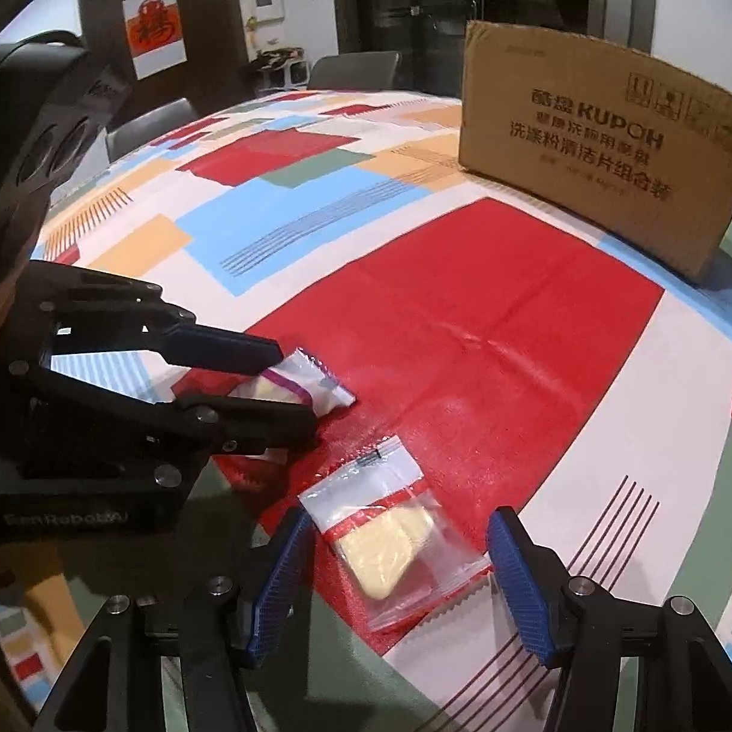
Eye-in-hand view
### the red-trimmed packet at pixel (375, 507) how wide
3.7 centimetres

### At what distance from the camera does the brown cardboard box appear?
17.1 centimetres

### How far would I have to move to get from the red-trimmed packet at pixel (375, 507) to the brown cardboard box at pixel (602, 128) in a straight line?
27.9 centimetres

